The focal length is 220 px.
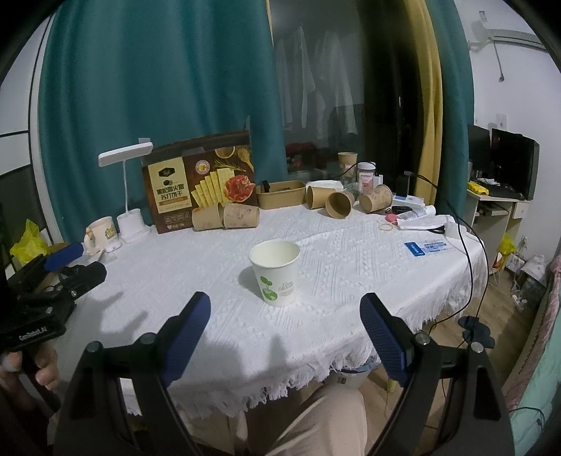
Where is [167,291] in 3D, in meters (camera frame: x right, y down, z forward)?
(-0.221, 0.108, 0.356)

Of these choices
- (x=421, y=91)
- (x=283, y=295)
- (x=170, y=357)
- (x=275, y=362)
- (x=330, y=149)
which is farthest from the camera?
(x=330, y=149)

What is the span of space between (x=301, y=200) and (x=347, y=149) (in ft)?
2.99

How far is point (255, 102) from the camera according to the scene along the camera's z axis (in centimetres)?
58.7

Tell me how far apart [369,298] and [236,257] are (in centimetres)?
38.0

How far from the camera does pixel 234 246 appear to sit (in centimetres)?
49.4

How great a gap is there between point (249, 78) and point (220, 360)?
2.362 feet

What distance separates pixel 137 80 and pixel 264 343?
0.81 m

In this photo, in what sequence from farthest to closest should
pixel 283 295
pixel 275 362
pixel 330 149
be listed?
pixel 330 149
pixel 283 295
pixel 275 362

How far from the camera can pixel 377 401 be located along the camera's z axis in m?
0.65

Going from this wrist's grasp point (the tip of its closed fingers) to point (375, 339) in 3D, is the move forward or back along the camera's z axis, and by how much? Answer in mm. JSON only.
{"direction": "back", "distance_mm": 42}

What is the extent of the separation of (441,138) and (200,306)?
1.20 meters

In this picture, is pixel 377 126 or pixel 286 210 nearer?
pixel 286 210

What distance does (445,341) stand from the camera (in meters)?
0.85

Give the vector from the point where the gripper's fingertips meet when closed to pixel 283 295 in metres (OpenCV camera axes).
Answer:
(-0.001, 0.052, 0.174)

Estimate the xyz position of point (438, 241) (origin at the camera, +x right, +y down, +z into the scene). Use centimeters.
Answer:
(36.5, 1.7, 41.3)

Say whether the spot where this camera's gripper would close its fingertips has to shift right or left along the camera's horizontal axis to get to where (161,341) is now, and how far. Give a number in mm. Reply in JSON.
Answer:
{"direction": "left", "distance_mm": 49}

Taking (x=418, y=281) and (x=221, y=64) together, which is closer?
(x=418, y=281)

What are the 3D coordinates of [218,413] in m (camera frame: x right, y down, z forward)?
(-0.098, 0.269, 0.227)

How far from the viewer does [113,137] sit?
1.602 feet

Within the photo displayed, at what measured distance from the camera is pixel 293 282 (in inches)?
11.91

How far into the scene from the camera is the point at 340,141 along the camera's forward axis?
4.558ft

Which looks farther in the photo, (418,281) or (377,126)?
(377,126)

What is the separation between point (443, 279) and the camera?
0.31 m

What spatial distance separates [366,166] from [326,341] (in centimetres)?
62.1

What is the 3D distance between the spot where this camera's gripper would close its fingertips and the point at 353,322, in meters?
0.19

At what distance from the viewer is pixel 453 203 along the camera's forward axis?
32.84 inches
